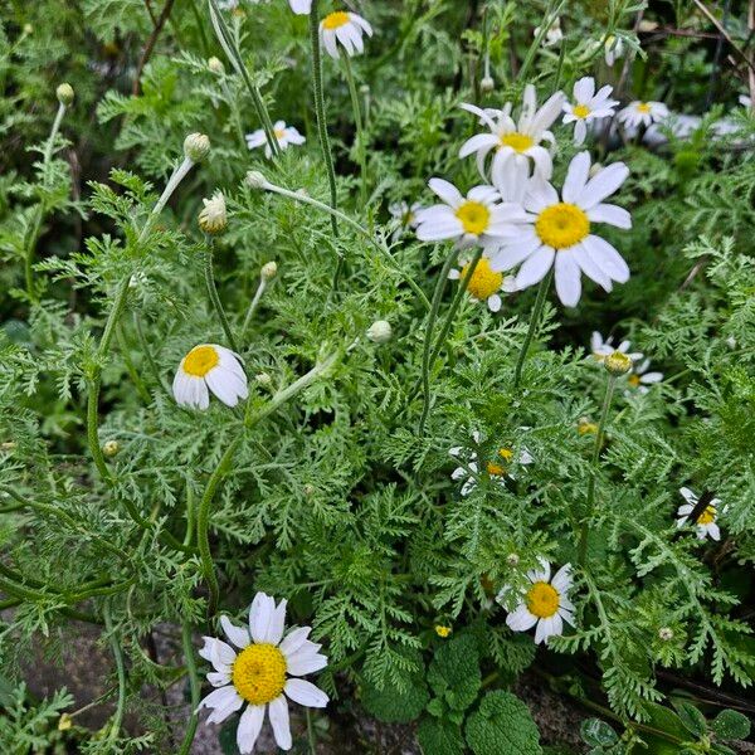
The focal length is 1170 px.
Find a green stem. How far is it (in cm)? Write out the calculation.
Position in the image: (39, 208)
Opposite edges: (29, 296), (59, 105)
Span in the image = √((59 − 29)² + (296 − 105)²) = 193 px
True span ≈ 6.0 cm
Depth = focal length × true span ÷ span in the image = 1170 × 6.0 ÷ 193 = 36.4 cm
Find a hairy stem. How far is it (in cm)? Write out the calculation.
Position in the image: (532, 325)
Opposite edges: (515, 389), (551, 267)
Span in the image = √((551 − 515)² + (389 − 267)²) = 127 px
True span ≈ 3.0 cm
Depth = focal length × true span ÷ span in the image = 1170 × 3.0 ÷ 127 = 27.6 cm
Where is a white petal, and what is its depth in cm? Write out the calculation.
Position in the image: (568, 279)
Opposite edges: (564, 252), (571, 306)
Span in the image = √((571 − 564)² + (306 − 252)²) = 54 px
True span ≈ 1.2 cm
Depth = focal length × true span ÷ span in the image = 1170 × 1.2 ÷ 54 = 26.0 cm
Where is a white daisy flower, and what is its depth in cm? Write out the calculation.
Position in the image: (569, 232)
Opposite edges: (526, 287), (614, 162)
Span in the image = √((614 − 526)² + (287 − 162)²) = 153 px
True span ≈ 3.4 cm
Depth = focal length × true span ÷ span in the image = 1170 × 3.4 ÷ 153 = 26.0 cm
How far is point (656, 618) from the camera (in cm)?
29.6
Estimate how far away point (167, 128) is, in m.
0.414
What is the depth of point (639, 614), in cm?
30.6
